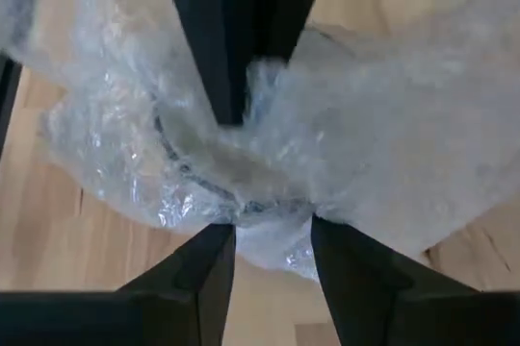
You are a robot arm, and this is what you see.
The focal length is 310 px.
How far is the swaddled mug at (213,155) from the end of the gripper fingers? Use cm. The gap is 3.5 cm.
